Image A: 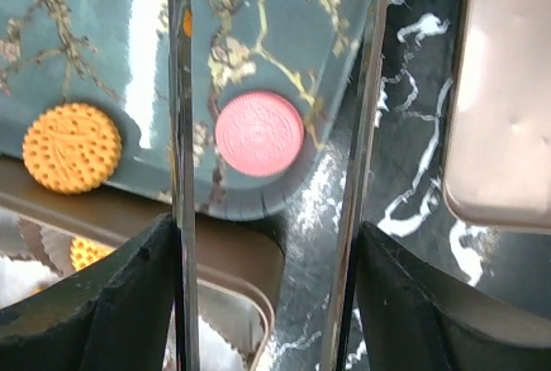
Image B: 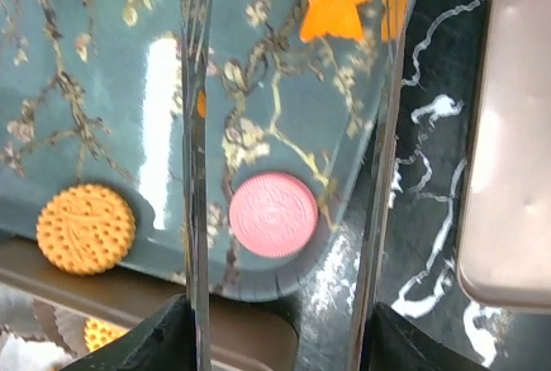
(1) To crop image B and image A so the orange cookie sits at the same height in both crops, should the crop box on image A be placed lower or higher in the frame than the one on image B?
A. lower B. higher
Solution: B
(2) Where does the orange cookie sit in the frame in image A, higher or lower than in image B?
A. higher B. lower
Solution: A
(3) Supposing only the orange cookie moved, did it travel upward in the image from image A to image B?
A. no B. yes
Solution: A
